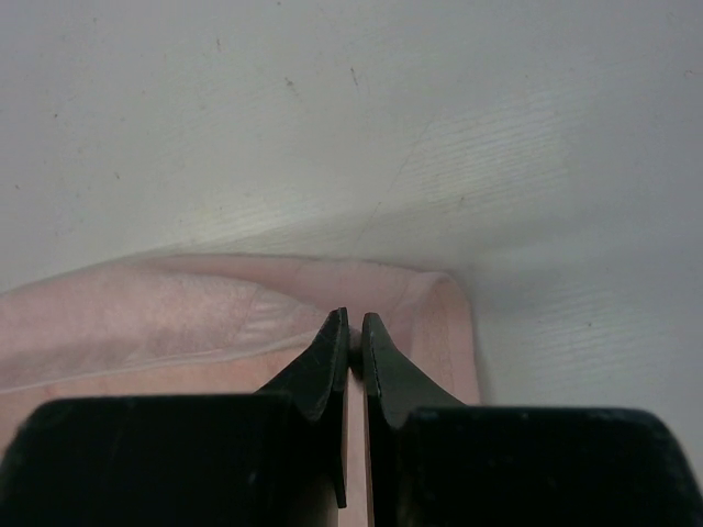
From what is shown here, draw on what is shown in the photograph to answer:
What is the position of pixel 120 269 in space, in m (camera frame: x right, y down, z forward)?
(-0.181, -0.001, 0.324)

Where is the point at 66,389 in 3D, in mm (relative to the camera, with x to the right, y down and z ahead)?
(-239, 97, 348)

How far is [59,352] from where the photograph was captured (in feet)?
1.142

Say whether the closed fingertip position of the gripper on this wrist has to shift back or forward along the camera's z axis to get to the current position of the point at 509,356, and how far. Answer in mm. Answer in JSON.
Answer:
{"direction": "forward", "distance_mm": 100}

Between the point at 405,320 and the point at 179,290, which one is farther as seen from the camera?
the point at 179,290

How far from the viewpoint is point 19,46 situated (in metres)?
0.330

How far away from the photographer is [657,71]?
20.9cm

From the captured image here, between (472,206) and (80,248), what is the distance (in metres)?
0.301

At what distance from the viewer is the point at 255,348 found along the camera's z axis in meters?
0.294

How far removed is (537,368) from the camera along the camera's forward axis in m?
0.245

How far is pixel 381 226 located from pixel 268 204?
3.06 inches

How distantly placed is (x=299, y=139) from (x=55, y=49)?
0.701ft

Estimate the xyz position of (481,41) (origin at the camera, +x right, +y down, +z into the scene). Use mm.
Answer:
(65, -124, 231)

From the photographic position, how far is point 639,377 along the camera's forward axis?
9.03 inches

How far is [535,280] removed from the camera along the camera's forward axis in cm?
23.9

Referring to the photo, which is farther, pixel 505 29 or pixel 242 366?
pixel 242 366

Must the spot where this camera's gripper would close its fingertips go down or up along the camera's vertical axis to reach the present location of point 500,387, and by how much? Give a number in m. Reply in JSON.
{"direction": "down", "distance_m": 0.051}

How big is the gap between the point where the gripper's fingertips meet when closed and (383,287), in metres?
0.116

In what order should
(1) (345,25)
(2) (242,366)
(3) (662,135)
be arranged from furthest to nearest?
(2) (242,366)
(1) (345,25)
(3) (662,135)

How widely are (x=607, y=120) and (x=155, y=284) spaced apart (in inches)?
12.03

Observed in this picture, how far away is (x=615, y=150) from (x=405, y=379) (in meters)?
0.197

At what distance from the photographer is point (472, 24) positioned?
0.231m

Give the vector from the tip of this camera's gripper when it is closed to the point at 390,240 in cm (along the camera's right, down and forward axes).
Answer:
(2.0, -3.6, 11.2)

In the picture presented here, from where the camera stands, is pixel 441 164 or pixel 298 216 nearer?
pixel 441 164

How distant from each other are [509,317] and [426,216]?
0.075m

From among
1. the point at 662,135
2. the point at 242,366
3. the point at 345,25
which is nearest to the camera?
the point at 662,135

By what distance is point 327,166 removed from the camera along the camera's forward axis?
0.267 meters
